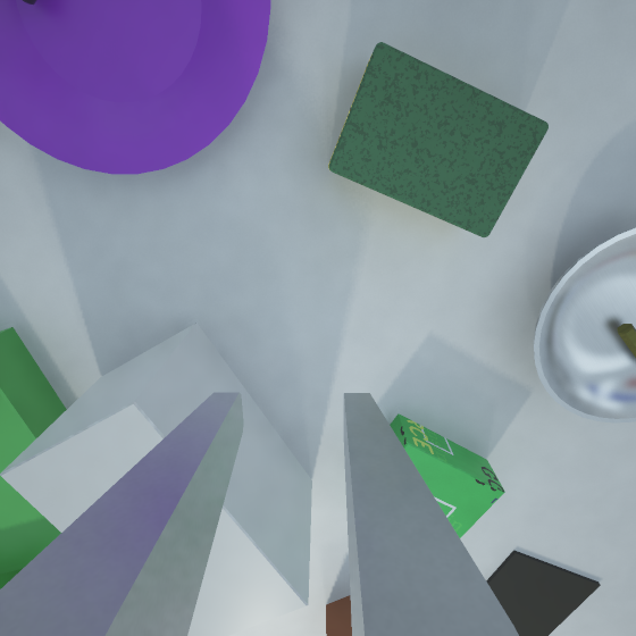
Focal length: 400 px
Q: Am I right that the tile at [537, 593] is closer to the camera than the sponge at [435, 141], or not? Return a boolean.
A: false
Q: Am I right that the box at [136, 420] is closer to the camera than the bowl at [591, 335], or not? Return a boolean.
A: true
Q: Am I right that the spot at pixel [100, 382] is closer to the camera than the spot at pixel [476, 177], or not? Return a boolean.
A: false
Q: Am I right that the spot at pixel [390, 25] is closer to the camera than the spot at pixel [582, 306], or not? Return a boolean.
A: true
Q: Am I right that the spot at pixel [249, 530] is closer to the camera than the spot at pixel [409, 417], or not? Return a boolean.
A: true
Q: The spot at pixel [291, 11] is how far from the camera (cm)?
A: 19.7cm
